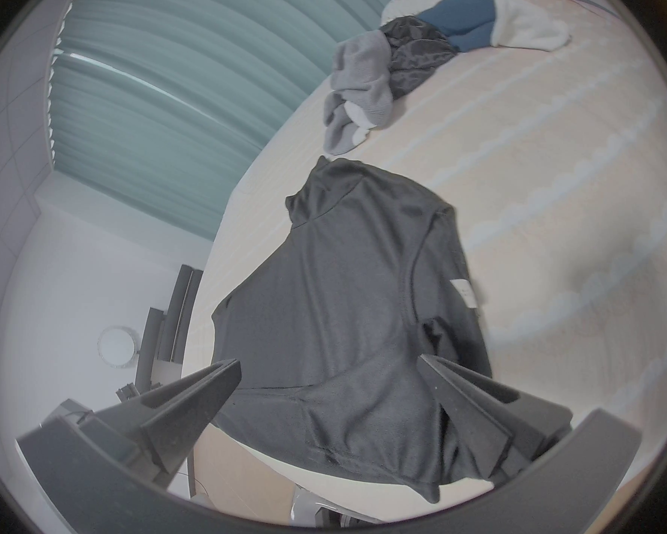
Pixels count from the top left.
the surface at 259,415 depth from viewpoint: 9.6 inches.
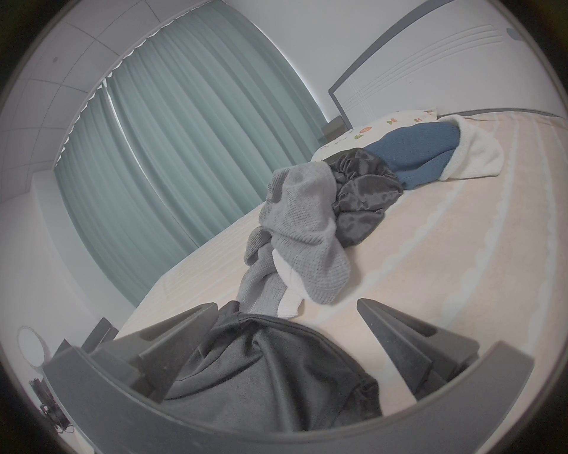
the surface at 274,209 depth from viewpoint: 8.9 inches.
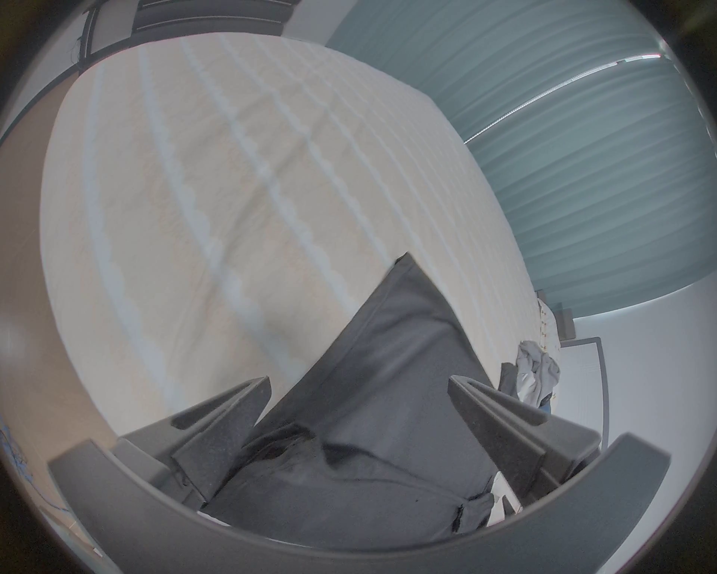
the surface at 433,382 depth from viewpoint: 8.7 inches.
